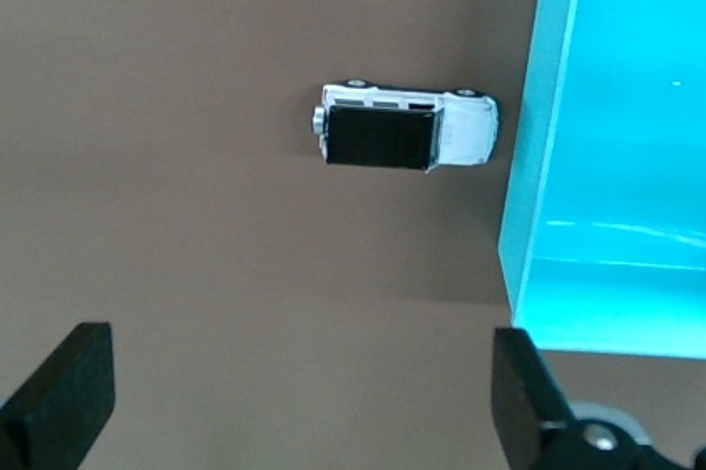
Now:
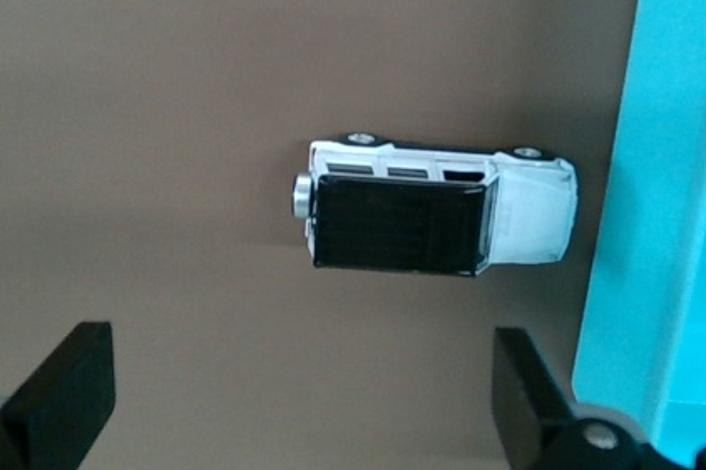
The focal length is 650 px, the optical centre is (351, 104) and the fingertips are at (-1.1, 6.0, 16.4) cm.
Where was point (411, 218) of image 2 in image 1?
[387, 133]
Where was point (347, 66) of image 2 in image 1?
[346, 35]
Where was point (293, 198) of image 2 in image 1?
[312, 121]
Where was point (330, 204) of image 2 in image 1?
[337, 124]
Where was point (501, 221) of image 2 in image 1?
[446, 136]
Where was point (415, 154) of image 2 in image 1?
[391, 93]
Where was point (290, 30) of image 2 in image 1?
[308, 11]
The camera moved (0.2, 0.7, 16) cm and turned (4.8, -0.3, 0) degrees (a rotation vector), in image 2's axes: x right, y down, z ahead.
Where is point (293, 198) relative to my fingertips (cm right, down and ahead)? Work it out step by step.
Match in image 1: (312, 121)
Lens distortion: small, but there's too little parallax to triangulate reliably
Depth ≈ 29.0 cm
Right of the camera = (x − centre x) × depth ÷ focal length = (293 − 351) × 29.0 ÷ 650 = -2.6 cm
Down from the camera = (y − centre y) × depth ÷ focal length = (198 − 104) × 29.0 ÷ 650 = 4.2 cm
Offset = (right, down, depth) − fingertips = (-2.6, 4.2, 29.0) − (-1.1, 6.0, 16.4) = (-1.5, -1.8, 12.6) cm
Is that point where the fingertips would close? no
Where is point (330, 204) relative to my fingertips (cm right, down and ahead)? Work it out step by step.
Match in image 1: (337, 124)
Lens distortion: small, but there's too little parallax to triangulate reliably
Depth ≈ 27.0 cm
Right of the camera = (x − centre x) × depth ÷ focal length = (330 − 351) × 27.0 ÷ 650 = -0.9 cm
Down from the camera = (y − centre y) × depth ÷ focal length = (204 − 104) × 27.0 ÷ 650 = 4.2 cm
Offset = (right, down, depth) − fingertips = (-0.9, 4.2, 27.0) − (-1.1, 6.0, 16.4) = (0.2, -1.8, 10.6) cm
Is that point where the fingertips would close? no
